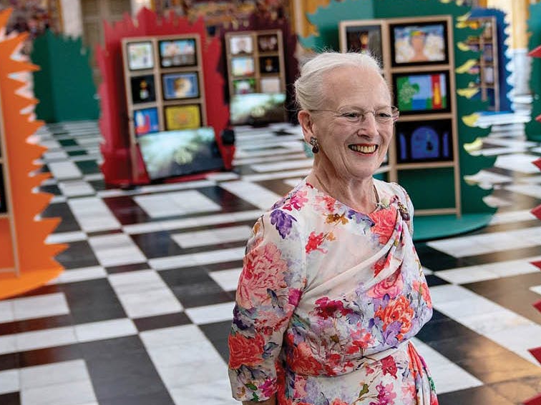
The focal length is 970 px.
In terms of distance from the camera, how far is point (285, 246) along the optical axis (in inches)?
87.7

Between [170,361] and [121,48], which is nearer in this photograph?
[170,361]

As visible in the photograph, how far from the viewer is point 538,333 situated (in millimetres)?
5621

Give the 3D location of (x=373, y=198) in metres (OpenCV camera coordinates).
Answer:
(0.26, -0.01, 2.42)

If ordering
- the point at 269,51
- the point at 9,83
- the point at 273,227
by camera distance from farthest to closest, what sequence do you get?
the point at 269,51 > the point at 9,83 > the point at 273,227

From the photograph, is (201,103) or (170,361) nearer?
(170,361)

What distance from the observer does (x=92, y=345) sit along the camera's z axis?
6.04 metres

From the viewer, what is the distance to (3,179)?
25.3 ft

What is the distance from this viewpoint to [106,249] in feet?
29.2

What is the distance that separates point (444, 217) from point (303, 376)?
6.86 m

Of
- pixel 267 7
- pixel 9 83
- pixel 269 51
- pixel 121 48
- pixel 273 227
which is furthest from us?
pixel 267 7

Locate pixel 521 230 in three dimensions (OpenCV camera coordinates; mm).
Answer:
(2197, 244, 8442)

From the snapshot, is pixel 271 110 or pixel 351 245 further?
pixel 271 110

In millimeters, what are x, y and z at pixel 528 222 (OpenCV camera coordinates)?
(2335, 181, 8721)

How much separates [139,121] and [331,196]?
1021 cm

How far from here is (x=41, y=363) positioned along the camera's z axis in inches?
227

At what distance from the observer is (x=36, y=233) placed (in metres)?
8.00

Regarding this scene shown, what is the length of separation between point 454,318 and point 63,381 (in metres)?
2.40

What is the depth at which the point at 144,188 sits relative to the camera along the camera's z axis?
12279 mm

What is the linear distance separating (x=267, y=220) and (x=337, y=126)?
28 cm

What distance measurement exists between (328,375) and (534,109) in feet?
39.5

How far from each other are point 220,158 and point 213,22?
16966 millimetres

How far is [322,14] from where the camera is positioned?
9.01m
